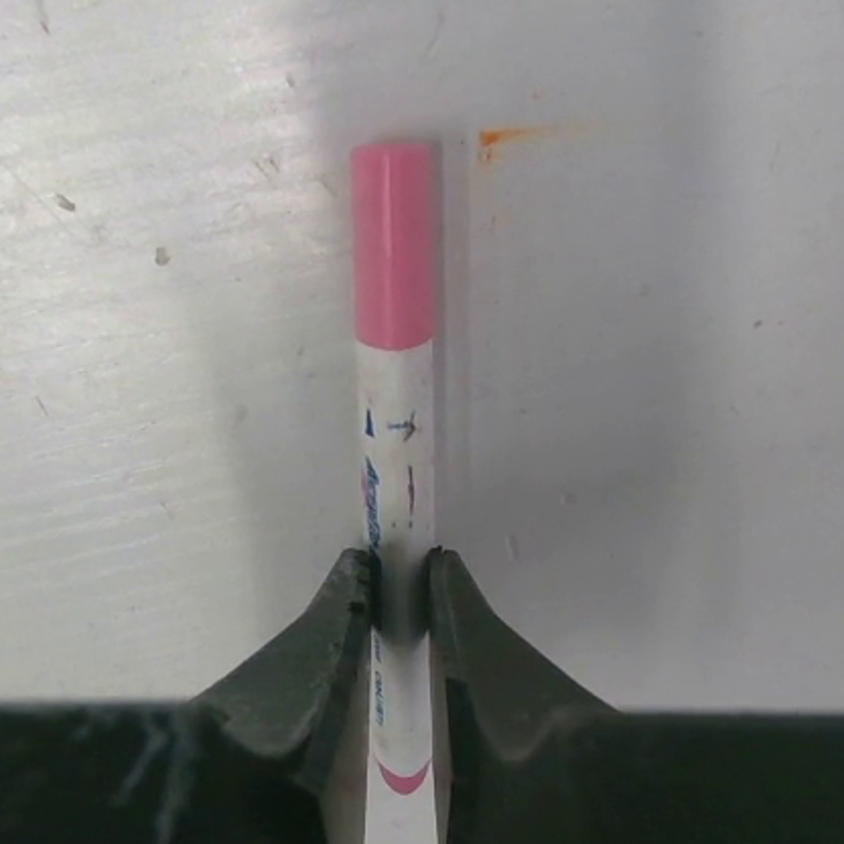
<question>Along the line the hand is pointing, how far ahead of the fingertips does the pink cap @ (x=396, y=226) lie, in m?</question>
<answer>0.024m</answer>
